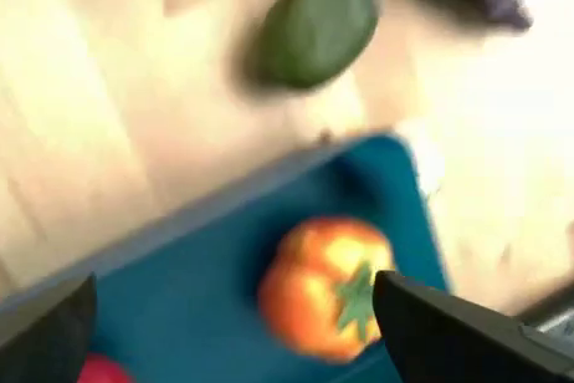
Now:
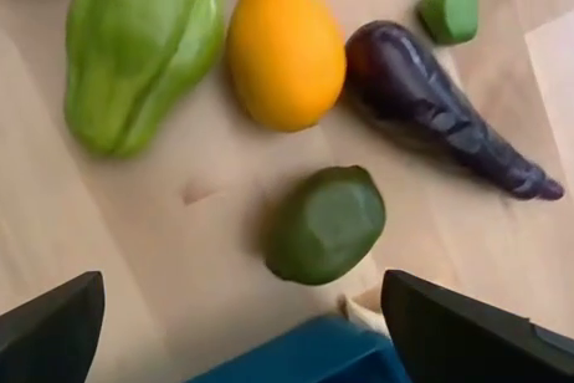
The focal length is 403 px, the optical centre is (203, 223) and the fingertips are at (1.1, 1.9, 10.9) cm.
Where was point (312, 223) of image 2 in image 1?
[310, 9]
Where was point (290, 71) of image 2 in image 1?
out of view
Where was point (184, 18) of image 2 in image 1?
out of view
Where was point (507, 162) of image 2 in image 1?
out of view
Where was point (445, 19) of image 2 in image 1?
out of view
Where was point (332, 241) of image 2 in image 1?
[331, 26]
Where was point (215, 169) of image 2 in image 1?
out of view
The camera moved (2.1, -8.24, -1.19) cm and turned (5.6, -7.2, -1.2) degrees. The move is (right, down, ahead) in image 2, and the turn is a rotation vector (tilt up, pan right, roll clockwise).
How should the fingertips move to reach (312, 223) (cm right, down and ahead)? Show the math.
Same point in image 1: (310, 9)
Lens distortion: small
Corrected for the turn = (310, 9) rotated by (-5.6, 7.2, 1.2) degrees = (364, 52)
Disparity in y = 52 - 223 = -171 px
Pixels from centre = 52 - 223 = -171 px
Depth = (focal length × move down - pixels from centre × move ahead) / disparity = (403 × (-8.24) - (-171) × (-1.19)) / (-171) = (-3320.72 - 203.49) / (-171) = -3524.21 / (-171) = 20.6 cm
Right of the camera = (x - centre x) × depth / focal length = (312 - 203) × 20.6 / 403 = 5.6 cm
Down from the camera = (y - centre y) × depth / focal length = (223 - 223) × 20.6 / 403 = 0.0 cm
Offset = (right, down, depth) - fingertips = (5.6, 0.0, 20.6) - (1.1, 1.9, 10.9) = (4.5, -1.9, 9.7) cm
Would the fingertips close on that exact spot? no
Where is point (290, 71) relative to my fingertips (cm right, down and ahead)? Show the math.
Same point in image 1: out of view, so can't triangulate
Depth ≈ 18.6 cm
Right of the camera = (x - centre x) × depth / focal length = (290 - 203) × 18.6 / 403 = 4.0 cm
Down from the camera = (y - centre y) × depth / focal length = (71 - 223) × 18.6 / 403 = -7.0 cm
Offset = (right, down, depth) - fingertips = (4.0, -7.0, 18.6) - (1.1, 1.9, 10.9) = (2.9, -8.9, 7.7) cm
Would the fingertips close on that exact spot? no
